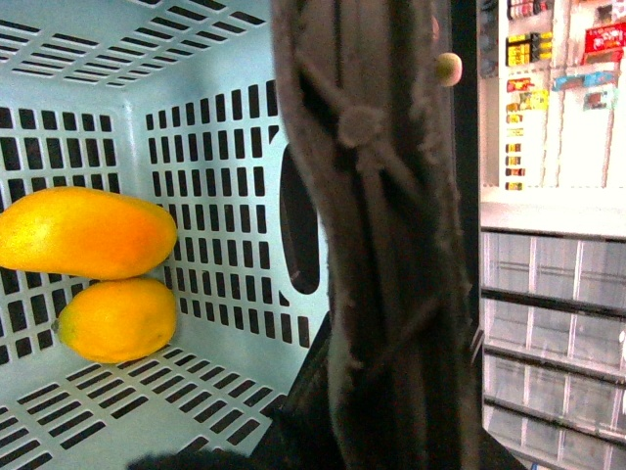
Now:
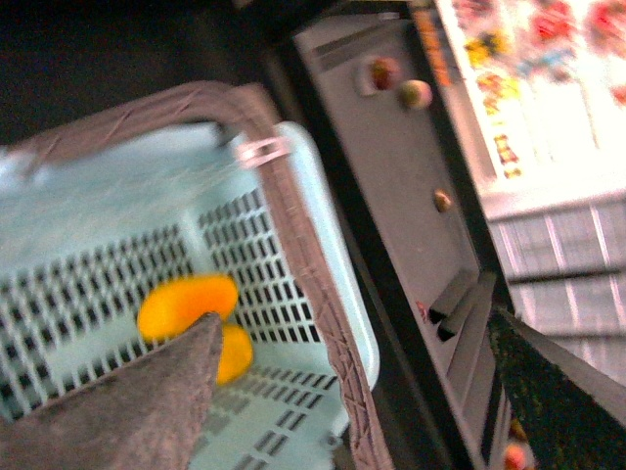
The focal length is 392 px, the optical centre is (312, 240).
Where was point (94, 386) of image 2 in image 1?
on the gripper
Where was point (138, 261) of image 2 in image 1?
[35, 150]
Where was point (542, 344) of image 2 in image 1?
on the gripper
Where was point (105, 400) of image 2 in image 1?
on the gripper
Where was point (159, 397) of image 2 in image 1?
on the gripper
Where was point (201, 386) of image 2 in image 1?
on the gripper
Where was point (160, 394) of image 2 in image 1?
on the gripper
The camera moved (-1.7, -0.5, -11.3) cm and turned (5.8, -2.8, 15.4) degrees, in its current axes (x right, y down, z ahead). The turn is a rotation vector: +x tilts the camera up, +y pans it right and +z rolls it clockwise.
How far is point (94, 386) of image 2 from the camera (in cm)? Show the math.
In image 1: it moves with the camera, so can't triangulate
Depth ≈ 7.2 cm
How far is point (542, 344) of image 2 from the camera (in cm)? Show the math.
In image 1: it moves with the camera, so can't triangulate
Depth ≈ 8.2 cm
